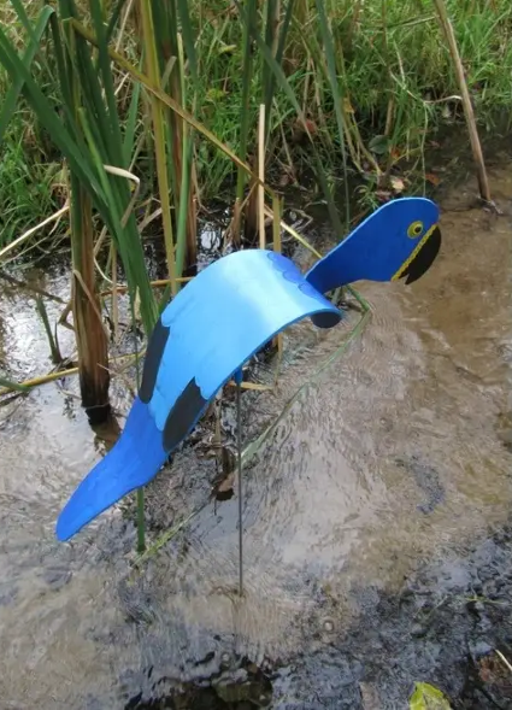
> Distance of the blue macaw ornament @ (x=237, y=335) relative to pixel (x=182, y=580)?
around 499 millimeters
> Distance of pixel (x=98, y=602) relative to pixel (x=81, y=515)?
around 252 millimeters
> What distance separates the blue macaw ornament from the camera?
around 933 millimeters
> Estimate the distance from the camera to pixel (x=81, y=515).
around 1074 millimeters
> Give me the range from the camera to pixel (x=98, y=602).
around 1281 millimeters
> What's the depth of pixel (x=164, y=388) in this frame?
around 1014 millimeters
